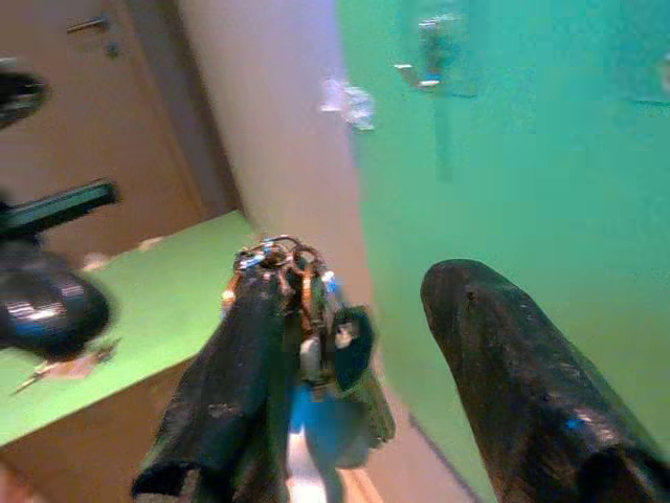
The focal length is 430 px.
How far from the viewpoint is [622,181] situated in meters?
0.14

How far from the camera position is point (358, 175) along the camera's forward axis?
0.34 meters

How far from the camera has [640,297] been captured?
0.14 metres

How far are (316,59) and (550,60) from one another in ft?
0.75

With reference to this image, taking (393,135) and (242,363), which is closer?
(242,363)

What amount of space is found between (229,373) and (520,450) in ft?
0.15

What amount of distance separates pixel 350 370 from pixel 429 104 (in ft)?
0.52

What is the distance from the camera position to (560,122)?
15.1cm

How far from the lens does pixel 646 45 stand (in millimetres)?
119

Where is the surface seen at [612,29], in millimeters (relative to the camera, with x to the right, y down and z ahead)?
(83, -65, 126)

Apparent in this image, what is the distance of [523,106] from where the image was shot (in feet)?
0.54

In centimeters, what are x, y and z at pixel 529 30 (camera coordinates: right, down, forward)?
(7.0, -7.8, 15.2)

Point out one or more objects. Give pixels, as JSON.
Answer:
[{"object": "key ring", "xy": [282, 256]}]

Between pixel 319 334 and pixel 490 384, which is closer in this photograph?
pixel 490 384

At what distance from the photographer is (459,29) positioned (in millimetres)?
182

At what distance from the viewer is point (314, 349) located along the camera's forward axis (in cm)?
10.1

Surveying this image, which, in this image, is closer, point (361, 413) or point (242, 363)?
point (242, 363)

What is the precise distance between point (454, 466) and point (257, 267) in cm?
30.4
